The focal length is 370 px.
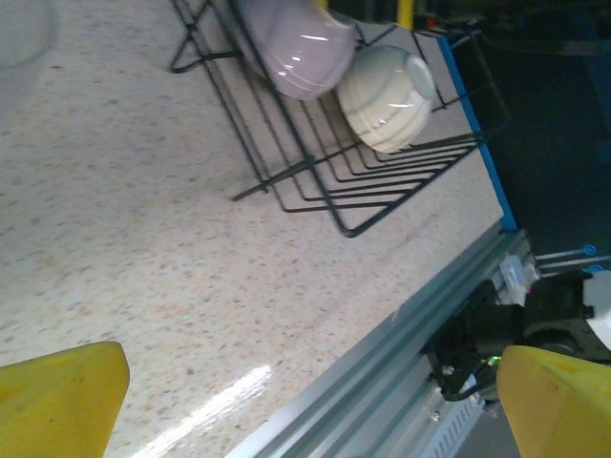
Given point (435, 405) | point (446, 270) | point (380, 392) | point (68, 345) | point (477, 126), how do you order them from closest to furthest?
point (68, 345) < point (380, 392) < point (435, 405) < point (446, 270) < point (477, 126)

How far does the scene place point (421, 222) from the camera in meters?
0.475

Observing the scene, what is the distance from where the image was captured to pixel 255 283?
297mm

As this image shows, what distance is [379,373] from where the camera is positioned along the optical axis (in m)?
0.366

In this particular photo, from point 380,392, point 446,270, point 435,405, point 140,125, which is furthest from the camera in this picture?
point 446,270

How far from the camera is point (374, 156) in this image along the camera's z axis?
1.446 feet

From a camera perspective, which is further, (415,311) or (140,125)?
(415,311)

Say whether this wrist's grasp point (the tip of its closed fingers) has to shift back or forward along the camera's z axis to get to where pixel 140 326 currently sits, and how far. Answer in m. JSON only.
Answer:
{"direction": "forward", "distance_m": 0.142}

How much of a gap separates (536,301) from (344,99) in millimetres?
297

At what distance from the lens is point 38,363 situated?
7.8 centimetres

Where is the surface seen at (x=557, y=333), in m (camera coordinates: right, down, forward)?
(0.252, 0.105, 0.369)

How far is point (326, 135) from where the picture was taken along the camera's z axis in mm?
393

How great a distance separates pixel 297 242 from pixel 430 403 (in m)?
0.239

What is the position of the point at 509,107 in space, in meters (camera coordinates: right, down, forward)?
(0.364, -0.217, 0.658)

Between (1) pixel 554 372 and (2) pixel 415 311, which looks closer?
(1) pixel 554 372

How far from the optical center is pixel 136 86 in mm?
270

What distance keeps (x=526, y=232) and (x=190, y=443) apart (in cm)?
68.8

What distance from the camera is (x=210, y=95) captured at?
1.016ft

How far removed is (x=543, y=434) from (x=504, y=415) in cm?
52.2

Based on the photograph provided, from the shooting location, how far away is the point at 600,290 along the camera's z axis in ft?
1.174

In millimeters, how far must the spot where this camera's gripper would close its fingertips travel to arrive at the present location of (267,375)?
210

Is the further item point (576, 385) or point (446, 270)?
point (446, 270)

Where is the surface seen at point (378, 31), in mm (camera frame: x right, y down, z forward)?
(102, -275, 514)

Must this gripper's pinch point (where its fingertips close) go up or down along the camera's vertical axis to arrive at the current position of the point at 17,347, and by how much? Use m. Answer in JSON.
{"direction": "down", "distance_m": 0.029}

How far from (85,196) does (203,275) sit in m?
0.093

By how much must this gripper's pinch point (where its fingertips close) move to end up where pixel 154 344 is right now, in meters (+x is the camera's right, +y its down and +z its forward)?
(-0.099, 0.041, 0.145)

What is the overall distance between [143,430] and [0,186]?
0.538 feet
